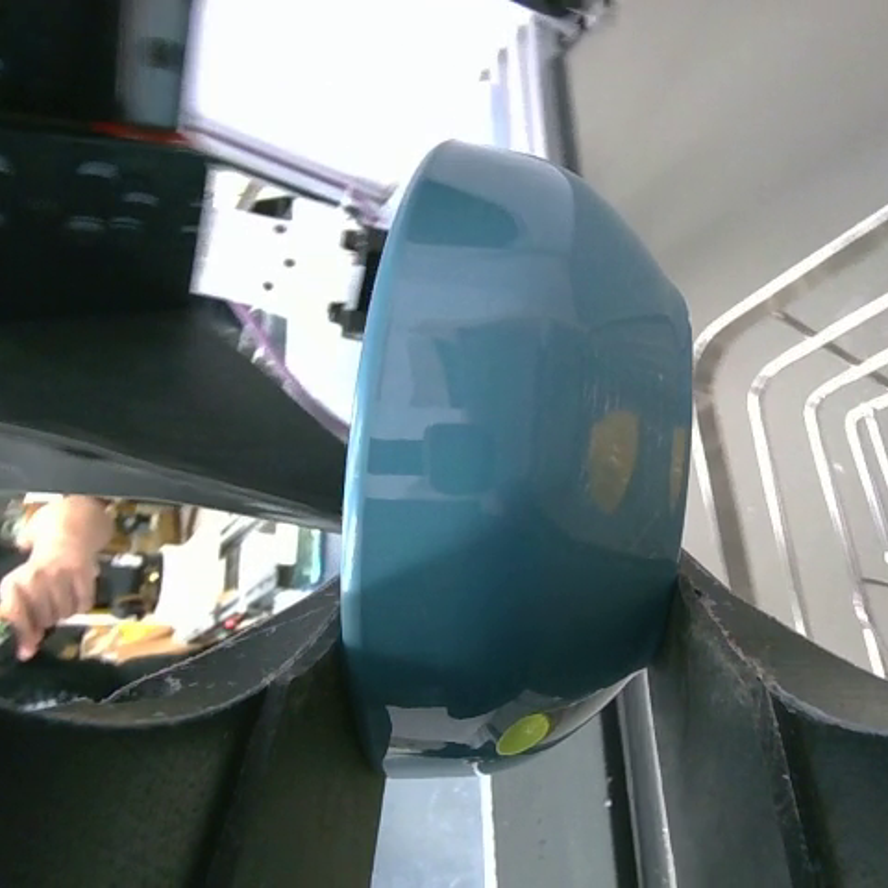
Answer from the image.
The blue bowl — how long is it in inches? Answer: 3.7
